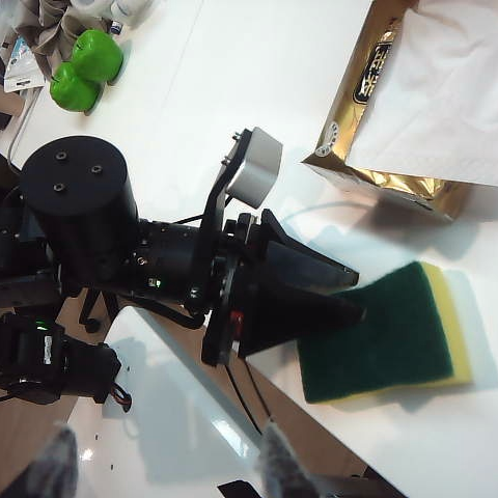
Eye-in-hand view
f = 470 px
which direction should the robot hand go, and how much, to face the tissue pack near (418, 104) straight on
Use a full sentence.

Aiming the tool tip at the tissue pack near (418, 104) without moving forward requires 12.2 cm right and 0.9 cm up.

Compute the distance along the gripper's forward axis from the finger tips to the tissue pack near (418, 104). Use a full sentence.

The along-axis distance from the fingertips to the tissue pack near (418, 104) works out to 22.0 cm.

